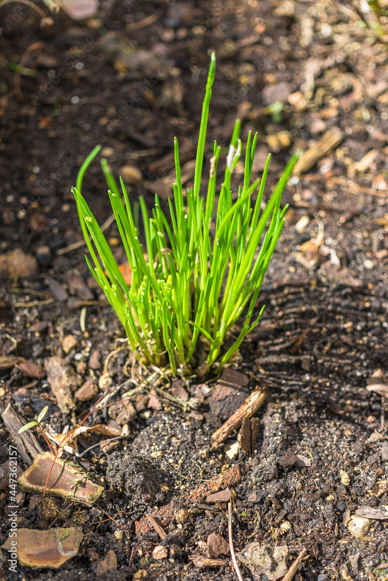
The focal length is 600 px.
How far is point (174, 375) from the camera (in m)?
0.30
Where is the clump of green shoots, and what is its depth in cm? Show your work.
Position in the image: (188, 255)
Opposite edges: (146, 362), (214, 56)
Span in pixels = √((214 - 146)² + (362 - 56)²) = 313 px
Real span ≈ 13.8 cm
Depth = focal length · real span / span in pixels = 600 · 13.8 / 313 = 26.5 cm
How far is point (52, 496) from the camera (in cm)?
26.9
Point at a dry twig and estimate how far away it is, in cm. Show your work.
Position in the image: (239, 416)
Opposite edges: (211, 445), (265, 390)
Span in pixels = √((265 - 211)² + (445 - 390)²) = 77 px
Real span ≈ 3.7 cm
Depth = focal length · real span / span in pixels = 600 · 3.7 / 77 = 28.8 cm
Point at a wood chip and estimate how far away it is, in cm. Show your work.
Position in the image: (59, 480)
Opposite edges: (25, 470), (102, 493)
Span in pixels = √((102 - 25)² + (493 - 470)²) = 80 px
Real span ≈ 3.6 cm
Depth = focal length · real span / span in pixels = 600 · 3.6 / 80 = 27.0 cm
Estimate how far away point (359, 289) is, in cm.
34.3
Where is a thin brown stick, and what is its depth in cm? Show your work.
Position in the image: (64, 442)
Opposite edges: (43, 497), (103, 393)
Span in pixels = √((103 - 43)² + (497 - 393)²) = 120 px
Real span ≈ 5.6 cm
Depth = focal length · real span / span in pixels = 600 · 5.6 / 120 = 28.0 cm
